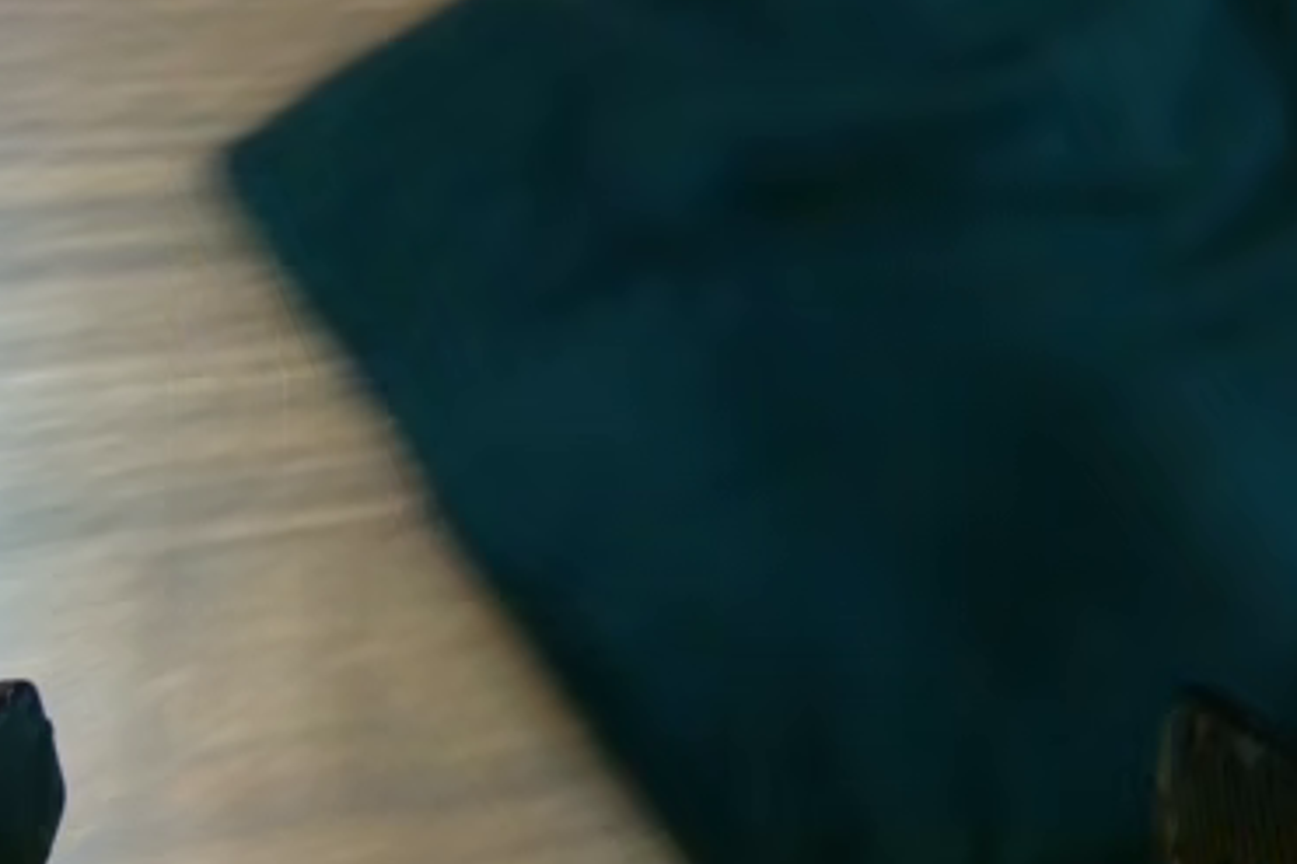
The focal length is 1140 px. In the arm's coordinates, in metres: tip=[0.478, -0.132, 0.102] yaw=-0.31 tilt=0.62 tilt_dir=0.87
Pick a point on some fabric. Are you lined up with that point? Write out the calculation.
Fabric: at (1019, 334)
Spot straight below the gripper: (439, 592)
Offset right in the picture ≈ 0.120 m
Offset up in the picture ≈ 0.052 m
Picture right, in the arm's axes = (cos(yaw), sin(yaw)) = (cos(-0.31), sin(-0.31)) = (0.952, -0.305)
Picture up, in the arm's axes = (-sin(yaw), cos(yaw)) = (0.305, 0.952)
Move = offset right · picture right + offset up · picture up = 0.120 · (0.952, -0.305) + 0.052 · (0.305, 0.952) = (0.130, 0.013) m
New position = tip + move = (0.478, -0.132) + (0.130, 0.013) = (0.608, -0.119) m
Length of the move = √(0.130² + 0.013²) = 0.131 m
Lined up (within 0.02 m)? 0.131 ≥ 0.02, so no
